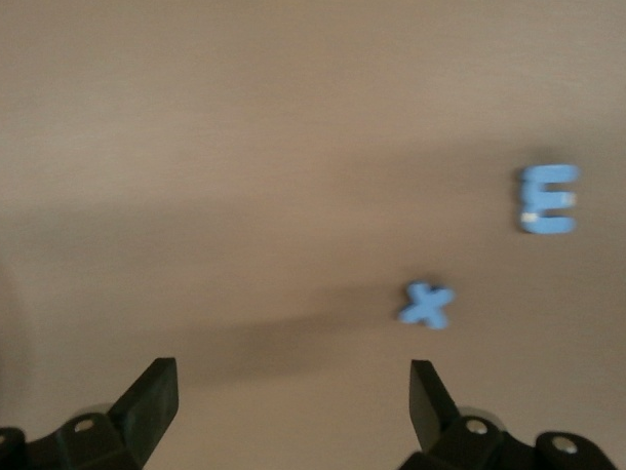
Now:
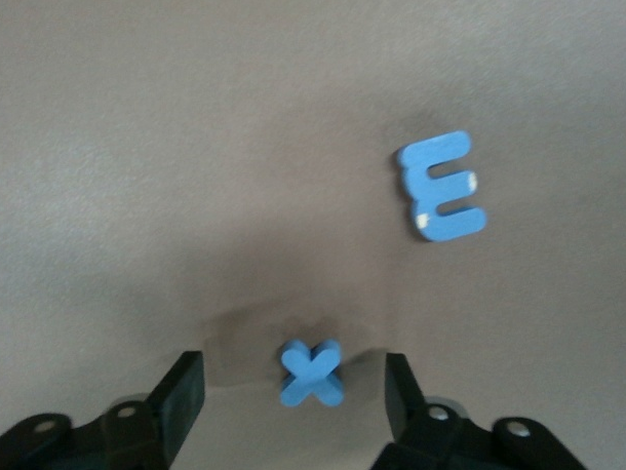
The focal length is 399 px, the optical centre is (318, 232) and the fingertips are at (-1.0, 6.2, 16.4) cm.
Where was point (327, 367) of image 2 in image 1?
[443, 301]
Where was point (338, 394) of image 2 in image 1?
[447, 321]
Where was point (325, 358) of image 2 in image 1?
[444, 294]
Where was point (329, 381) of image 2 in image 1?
[443, 310]
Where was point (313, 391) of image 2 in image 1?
[428, 315]
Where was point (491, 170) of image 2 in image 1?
[592, 192]
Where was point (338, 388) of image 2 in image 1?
[448, 317]
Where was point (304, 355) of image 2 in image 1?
[426, 290]
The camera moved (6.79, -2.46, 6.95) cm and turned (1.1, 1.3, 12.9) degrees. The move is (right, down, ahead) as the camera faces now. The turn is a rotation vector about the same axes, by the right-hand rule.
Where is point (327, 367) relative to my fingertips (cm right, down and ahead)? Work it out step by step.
In image 1: (443, 301)
Lens distortion: small
With the camera's turn undone = (443, 301) rotated by (-1.1, -1.3, -12.9) degrees = (447, 280)
Parallax in x = 447 − 327 = 120 px
Pixels from centre = 447 − 318 = 129 px
Depth = (focal length × move right − pixels from centre × move ahead) ÷ parallax = (399 × 6.79 − 129 × 6.95) ÷ 120 = (2709.21 − 896.55) ÷ 120 = 1812.66 ÷ 120 = 15.1 cm
Right of the camera = (x − centre x) × depth ÷ focal length = (327 − 318) × 15.1 ÷ 399 = 0.3 cm
Down from the camera = (y − centre y) × depth ÷ focal length = (367 − 232) × 15.1 ÷ 399 = 5.1 cm
Offset = (right, down, depth) − fingertips = (0.3, 5.1, 15.1) − (-1.0, 6.2, 16.4) = (1.3, -1.1, -1.3) cm
Would closing now pinch that exact spot? maybe
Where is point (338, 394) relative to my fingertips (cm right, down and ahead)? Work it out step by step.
In image 1: (447, 321)
Lens distortion: small
With the camera's turn undone = (447, 321) rotated by (-1.1, -1.3, -12.9) degrees = (455, 298)
Parallax in x = 455 − 338 = 117 px
Pixels from centre = 455 − 318 = 137 px
Depth = (focal length × move right − pixels from centre × move ahead) ÷ parallax = (399 × 6.79 − 137 × 6.95) ÷ 117 = (2709.21 − 952.15) ÷ 117 = 1757.06 ÷ 117 = 15.0 cm
Right of the camera = (x − centre x) × depth ÷ focal length = (338 − 318) × 15.0 ÷ 399 = 0.8 cm
Down from the camera = (y − centre y) × depth ÷ focal length = (394 − 232) × 15.0 ÷ 399 = 6.1 cm
Offset = (right, down, depth) − fingertips = (0.8, 6.1, 15.0) − (-1.0, 6.2, 16.4) = (1.8, -0.1, -1.4) cm
Would closing now pinch that exact spot? yes
